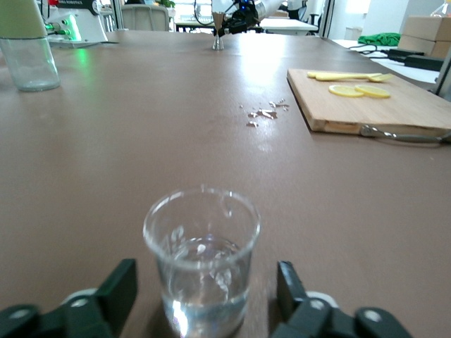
Query: Quick one: depth of the cup at (201, 232) (centimetres)? Format: JSON
Result: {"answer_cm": 18.4}
Query: The cup at (201, 232) is the target. How far do I shift sideways and vertically to align (centimetres)? Format: JSON Count right and down as positive.
Result: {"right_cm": -0.7, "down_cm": -1.5}
